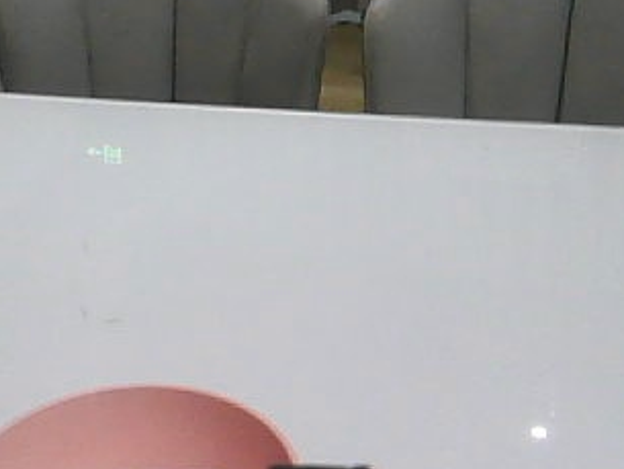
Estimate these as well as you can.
How much distance separates the camera from the spot at pixel 383,39? Tell me briefly. Answer: The depth is 124.1 centimeters.
What is the direct line distance between the spot at pixel 322,52 and the spot at pixel 481,128? Tell me briefly. Answer: Best guess: 43.5 centimeters.
Guess how far the spot at pixel 191,185 is from the lens. Tell me briefly. Answer: 78.7 centimeters or so.
Compute the depth of the spot at pixel 547,384 in camera coordinates. Tell me briefly. Answer: 54.7 centimeters.
quick q: the spot at pixel 481,128 farther from cam than the spot at pixel 256,363? Answer: Yes.
Can you tell how far the spot at pixel 84,334 is from the camera? Tell me briefly. Answer: I'd estimate 58.0 centimeters.
